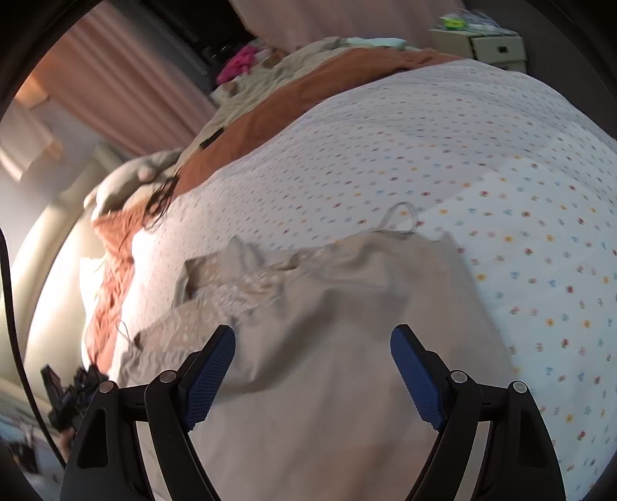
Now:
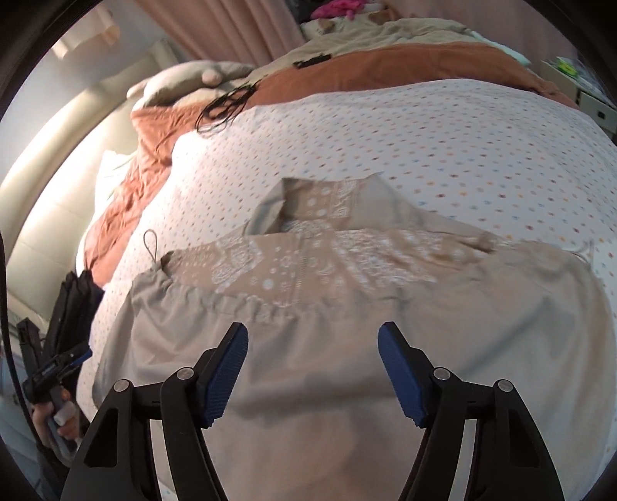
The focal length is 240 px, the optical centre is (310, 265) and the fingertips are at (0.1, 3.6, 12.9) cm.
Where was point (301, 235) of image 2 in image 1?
[198, 299]
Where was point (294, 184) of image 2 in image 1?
[195, 262]
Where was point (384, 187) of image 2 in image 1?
[237, 246]
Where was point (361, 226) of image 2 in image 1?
[225, 281]
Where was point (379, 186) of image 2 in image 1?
[234, 247]
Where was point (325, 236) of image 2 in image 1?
[209, 295]
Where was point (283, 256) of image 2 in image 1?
[190, 317]
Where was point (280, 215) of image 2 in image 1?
[187, 289]
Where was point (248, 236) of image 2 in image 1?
[173, 308]
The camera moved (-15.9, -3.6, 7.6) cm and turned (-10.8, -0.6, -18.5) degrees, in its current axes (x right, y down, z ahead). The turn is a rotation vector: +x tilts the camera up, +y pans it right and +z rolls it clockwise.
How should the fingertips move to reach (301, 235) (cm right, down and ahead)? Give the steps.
Match in image 1: (198, 299)
Lens distortion: too large to triangulate
Depth ~ 26.7 cm
Right of the camera = (x - centre x) * depth / focal length = (301 - 310) * 26.7 / 240 = -1.0 cm
Down from the camera = (y - centre y) * depth / focal length = (235 - 265) * 26.7 / 240 = -3.3 cm
Offset = (right, down, depth) - fingertips = (-1.0, -3.3, 26.7) - (0.1, 3.6, 12.9) = (-1.1, -6.9, 13.8) cm
Between the fingers? no
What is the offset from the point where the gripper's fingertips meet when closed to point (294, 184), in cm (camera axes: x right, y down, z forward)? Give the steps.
Match in image 1: (195, 262)
Lens distortion: too large to triangulate
Depth ~ 30.8 cm
Right of the camera ~ -2.2 cm
Down from the camera ~ -10.9 cm
Offset = (right, down, depth) - fingertips = (-2.2, -10.9, 30.8) - (0.1, 3.6, 12.9) = (-2.3, -14.5, 17.9) cm
Between the fingers? no
